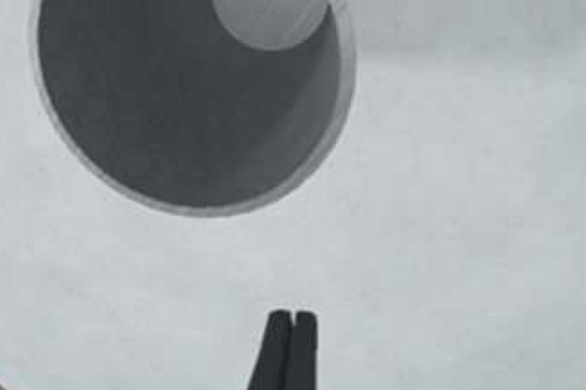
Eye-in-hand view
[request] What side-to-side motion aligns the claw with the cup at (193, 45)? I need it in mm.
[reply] left 45
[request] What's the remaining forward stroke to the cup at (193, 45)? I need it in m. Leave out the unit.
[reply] 0.082
